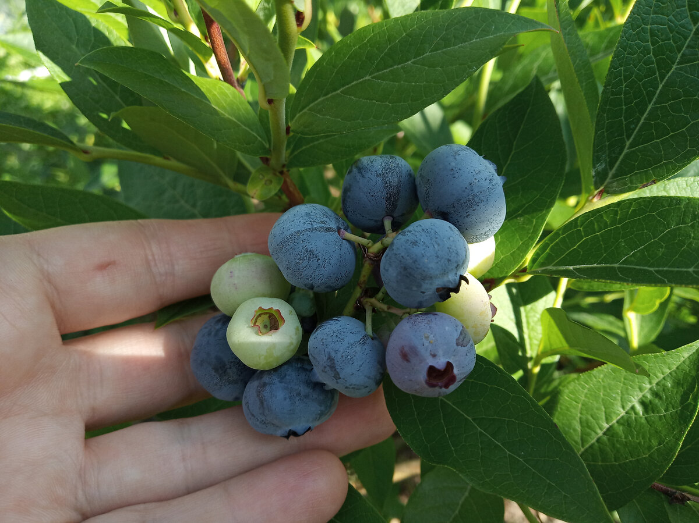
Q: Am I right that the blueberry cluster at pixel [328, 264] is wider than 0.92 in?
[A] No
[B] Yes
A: B
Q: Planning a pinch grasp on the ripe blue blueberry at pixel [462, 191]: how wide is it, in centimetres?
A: 1.9 cm
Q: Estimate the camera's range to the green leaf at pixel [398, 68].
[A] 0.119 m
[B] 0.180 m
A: A
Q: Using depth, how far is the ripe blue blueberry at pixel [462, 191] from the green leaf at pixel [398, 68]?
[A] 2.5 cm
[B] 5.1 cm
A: A
